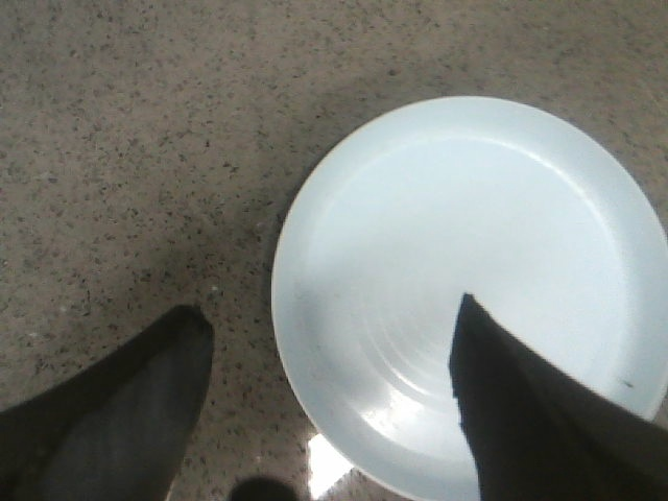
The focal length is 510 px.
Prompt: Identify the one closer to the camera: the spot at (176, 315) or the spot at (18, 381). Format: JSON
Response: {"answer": "spot at (176, 315)"}

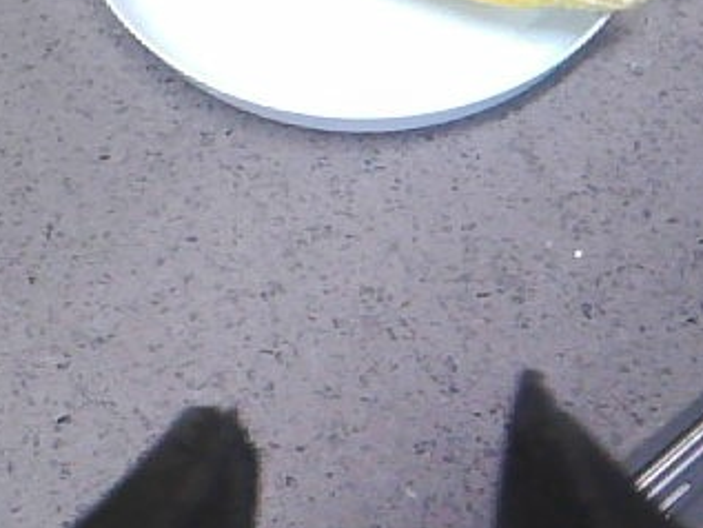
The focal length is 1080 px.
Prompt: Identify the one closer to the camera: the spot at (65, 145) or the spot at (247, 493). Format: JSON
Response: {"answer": "spot at (247, 493)"}

